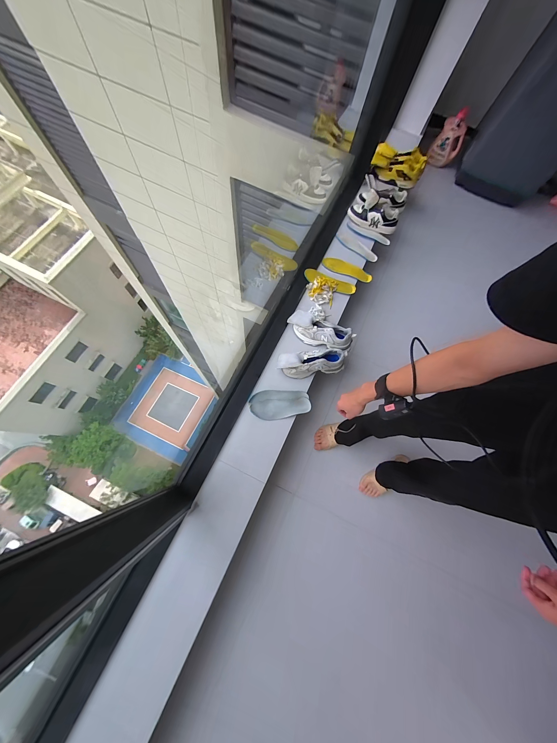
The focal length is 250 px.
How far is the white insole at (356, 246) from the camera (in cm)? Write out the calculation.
Opposite edges: (338, 232), (375, 262)
True size ≈ 26.1 cm
Apparent size = √((375 − 338)² + (262 − 232)²) = 48 px
Depth = focal length × true size ÷ apparent size = 250 × 26.1 ÷ 48 = 135.9 cm
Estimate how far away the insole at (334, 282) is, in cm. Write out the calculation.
Opposite edges: (304, 273), (355, 292)
True size ≈ 28.4 cm
Apparent size = √((355 − 304)² + (292 − 273)²) = 54 px
Depth = focal length × true size ÷ apparent size = 250 × 28.4 ÷ 54 = 131.5 cm
